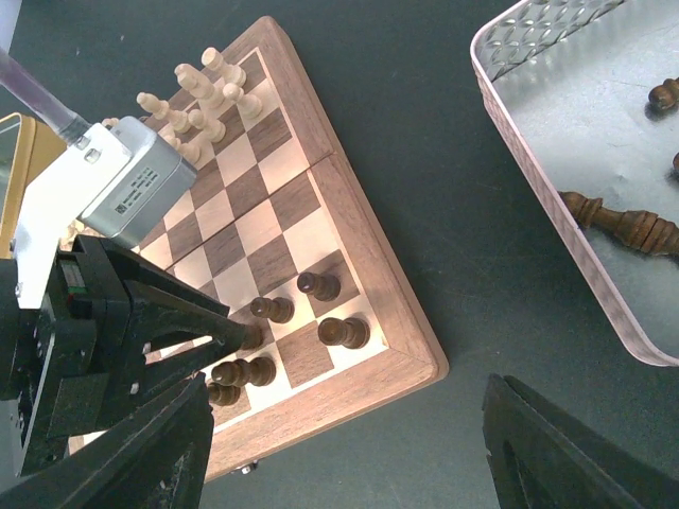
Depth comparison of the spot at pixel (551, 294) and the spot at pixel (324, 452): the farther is the spot at pixel (324, 452).
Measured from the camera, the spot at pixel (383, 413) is two hundred thirty-two millimetres away.
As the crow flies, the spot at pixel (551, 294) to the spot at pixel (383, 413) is one hundred nine millimetres.
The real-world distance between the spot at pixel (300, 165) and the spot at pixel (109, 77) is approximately three hundred eighteen millimetres.
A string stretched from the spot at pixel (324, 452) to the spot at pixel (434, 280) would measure one hundred twenty millimetres.
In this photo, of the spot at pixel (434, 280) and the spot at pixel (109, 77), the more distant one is the spot at pixel (109, 77).
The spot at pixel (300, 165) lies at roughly two hundred sixty-four millimetres from the camera.
